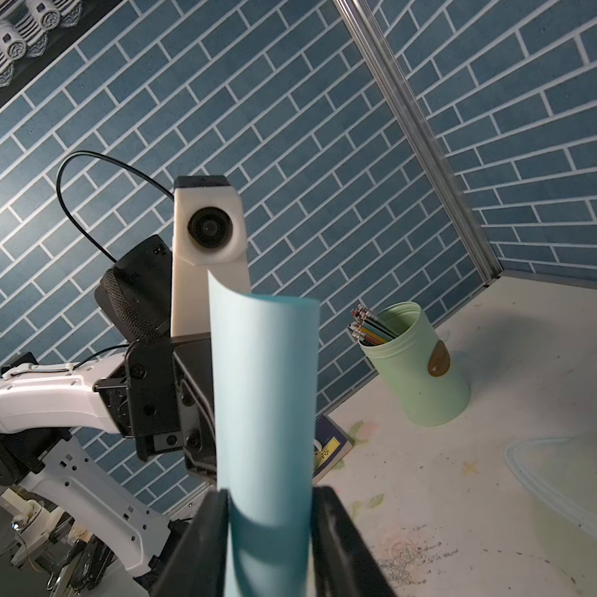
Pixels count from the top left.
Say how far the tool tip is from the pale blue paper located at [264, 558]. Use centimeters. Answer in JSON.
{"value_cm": 1.4}

